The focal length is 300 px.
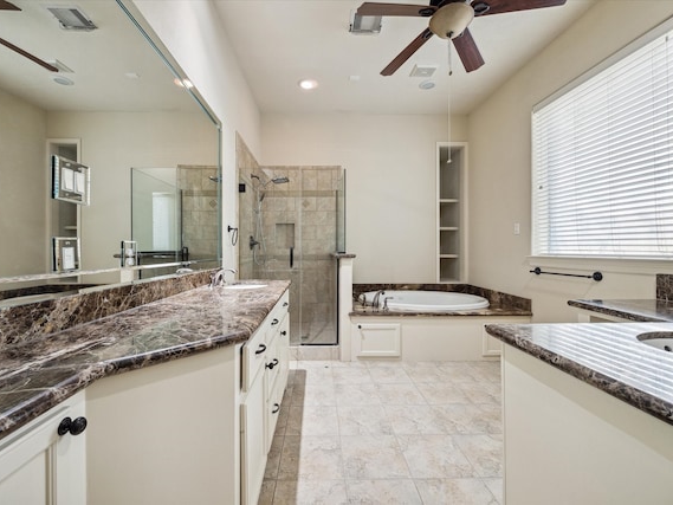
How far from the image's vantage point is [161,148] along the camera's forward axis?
4.61 feet

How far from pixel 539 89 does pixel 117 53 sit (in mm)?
3198

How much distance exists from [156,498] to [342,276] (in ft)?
7.70

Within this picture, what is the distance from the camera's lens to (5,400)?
47 cm

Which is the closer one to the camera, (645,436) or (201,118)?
(645,436)

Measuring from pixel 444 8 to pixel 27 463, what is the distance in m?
2.41

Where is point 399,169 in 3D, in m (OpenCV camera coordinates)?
(0.81, -1.08, 3.92)

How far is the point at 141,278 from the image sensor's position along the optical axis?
4.33 feet

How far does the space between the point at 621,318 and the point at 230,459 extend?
5.92ft

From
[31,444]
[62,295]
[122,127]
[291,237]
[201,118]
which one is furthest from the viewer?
[291,237]

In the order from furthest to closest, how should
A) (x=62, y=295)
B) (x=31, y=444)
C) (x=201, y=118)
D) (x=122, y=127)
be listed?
1. (x=201, y=118)
2. (x=122, y=127)
3. (x=62, y=295)
4. (x=31, y=444)

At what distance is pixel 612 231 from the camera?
2124 mm

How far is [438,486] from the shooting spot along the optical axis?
141 centimetres

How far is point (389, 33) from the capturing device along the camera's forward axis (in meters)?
2.37

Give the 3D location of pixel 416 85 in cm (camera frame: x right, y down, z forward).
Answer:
(85, -178, 322)

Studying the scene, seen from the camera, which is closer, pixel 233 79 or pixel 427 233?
pixel 233 79

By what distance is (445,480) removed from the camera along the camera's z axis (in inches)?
57.1

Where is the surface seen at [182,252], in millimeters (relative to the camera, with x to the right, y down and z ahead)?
(-916, 0, 1717)

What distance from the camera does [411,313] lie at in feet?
9.81

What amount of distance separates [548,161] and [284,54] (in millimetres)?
2508

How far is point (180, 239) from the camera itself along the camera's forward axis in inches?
66.6

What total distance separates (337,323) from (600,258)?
2.17 m

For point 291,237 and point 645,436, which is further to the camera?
point 291,237
